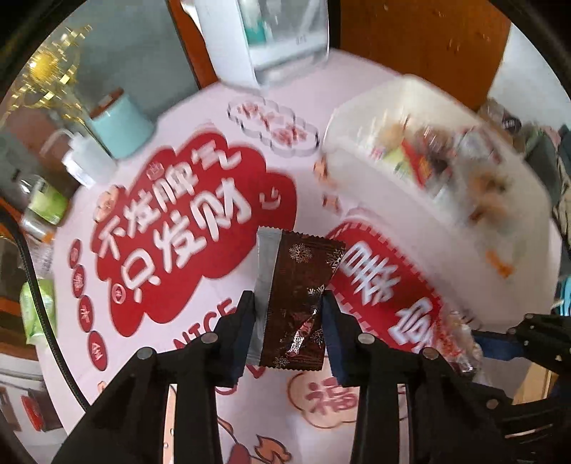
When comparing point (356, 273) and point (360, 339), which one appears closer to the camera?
point (360, 339)

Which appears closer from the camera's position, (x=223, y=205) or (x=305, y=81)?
(x=223, y=205)

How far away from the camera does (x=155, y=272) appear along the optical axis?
0.811 feet

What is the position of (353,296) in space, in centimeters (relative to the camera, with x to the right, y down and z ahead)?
(7.2, 5.7, 21.6)

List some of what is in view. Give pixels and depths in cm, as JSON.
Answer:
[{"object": "tabletop", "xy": [156, 339], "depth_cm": 21.3}]

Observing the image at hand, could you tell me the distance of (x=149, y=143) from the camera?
36.0cm

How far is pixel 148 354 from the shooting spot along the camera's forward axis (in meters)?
0.061

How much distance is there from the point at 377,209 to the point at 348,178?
0.048 meters

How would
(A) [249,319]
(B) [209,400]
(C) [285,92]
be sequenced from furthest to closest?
1. (C) [285,92]
2. (A) [249,319]
3. (B) [209,400]

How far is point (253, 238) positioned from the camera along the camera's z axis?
25.2 cm

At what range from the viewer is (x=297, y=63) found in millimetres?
355

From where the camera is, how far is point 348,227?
245 mm

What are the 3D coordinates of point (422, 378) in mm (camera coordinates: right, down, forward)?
(47, 47, 53)

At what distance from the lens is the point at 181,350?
0.069m

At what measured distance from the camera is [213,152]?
318 mm

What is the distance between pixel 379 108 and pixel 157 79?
49.2cm

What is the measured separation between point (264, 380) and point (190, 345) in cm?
15.8

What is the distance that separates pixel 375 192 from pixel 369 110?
13.1 centimetres
